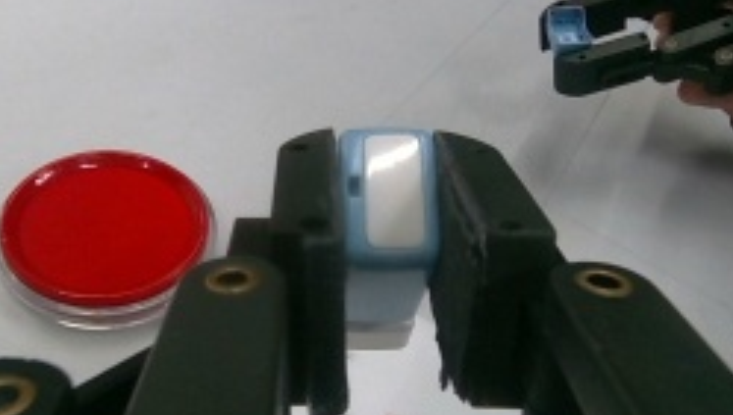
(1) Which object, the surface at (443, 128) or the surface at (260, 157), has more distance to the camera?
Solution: the surface at (443, 128)
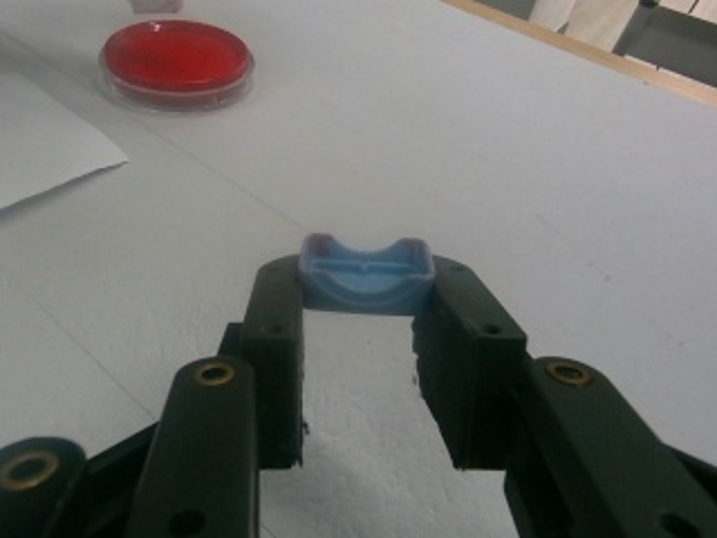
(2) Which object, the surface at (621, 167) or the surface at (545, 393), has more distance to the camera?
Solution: the surface at (621, 167)
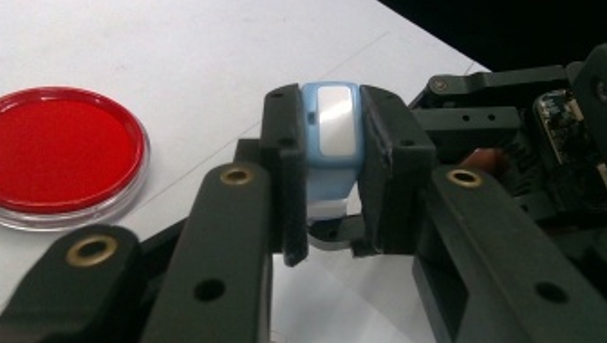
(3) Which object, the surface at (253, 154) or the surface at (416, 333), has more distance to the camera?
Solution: the surface at (416, 333)
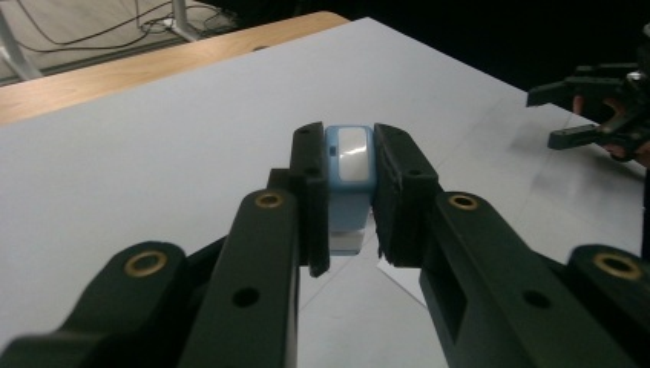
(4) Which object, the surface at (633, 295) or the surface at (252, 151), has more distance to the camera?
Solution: the surface at (252, 151)
